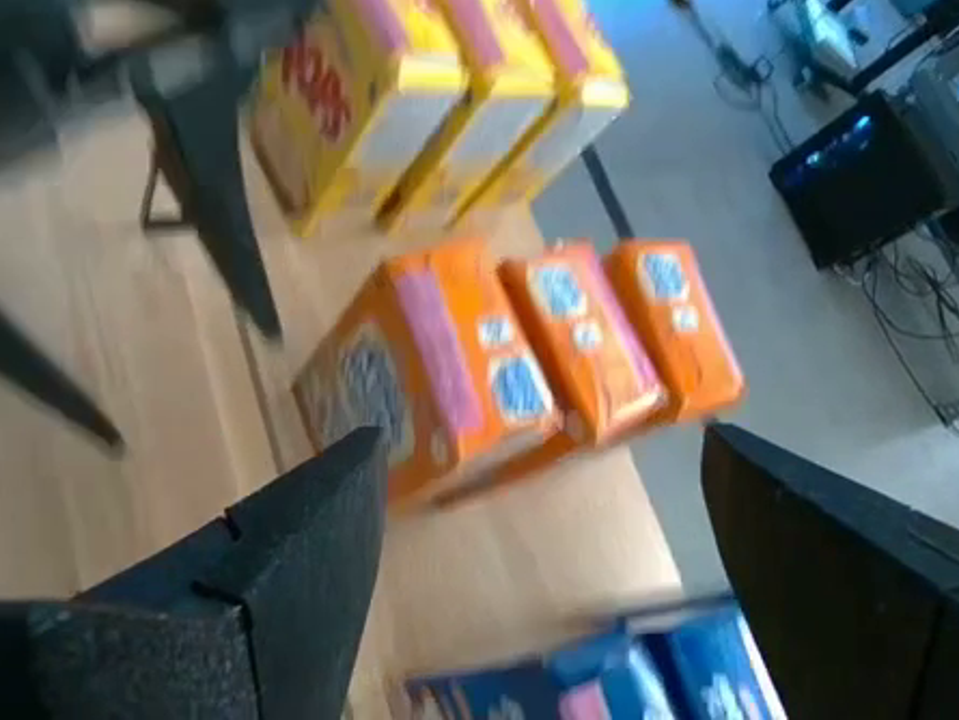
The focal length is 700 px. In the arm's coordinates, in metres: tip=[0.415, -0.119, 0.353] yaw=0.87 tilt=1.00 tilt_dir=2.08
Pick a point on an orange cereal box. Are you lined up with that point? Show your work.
Orange cereal box: pixel (600, 374)
Going straight down, the gripper lands at: (358, 568)
Error right in the picture ≈ 0.081 m
Error up in the picture ≈ 0.075 m
Picture right, in the arm's axes = (cos(yaw), sin(yaw)) = (cos(0.87), sin(0.87)) = (0.645, 0.764)
Picture up, in the arm's axes = (-sin(yaw), cos(yaw)) = (-0.764, 0.645)
Move = error right × picture right + error up × picture up = 0.081 × (0.645, 0.764) + 0.075 × (-0.764, 0.645) = (-0.005, 0.110) m
New position = tip + move = (0.415, -0.119) + (-0.005, 0.110) = (0.410, -0.009) m
Distance to move = √((-0.005)² + 0.110²) = 0.110 m
Lined up (within 0.02 m)? 0.110 ≥ 0.02, so no
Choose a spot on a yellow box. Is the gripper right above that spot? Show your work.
Yellow box: pixel (591, 85)
Going straight down, the gripper lands at: (358, 568)
Error right in the picture ≈ 0.085 m
Error up in the picture ≈ 0.222 m
Picture right, in the arm's axes = (cos(yaw), sin(yaw)) = (cos(0.87), sin(0.87)) = (0.645, 0.764)
Picture up, in the arm's axes = (-sin(yaw), cos(yaw)) = (-0.764, 0.645)
Move = error right × picture right + error up × picture up = 0.085 × (0.645, 0.764) + 0.222 × (-0.764, 0.645) = (-0.115, 0.208) m
New position = tip + move = (0.415, -0.119) + (-0.115, 0.208) = (0.300, 0.089) m
Distance to move = √((-0.115)² + 0.208²) = 0.238 m
Lined up (within 0.02 m)? 0.238 ≥ 0.02, so no
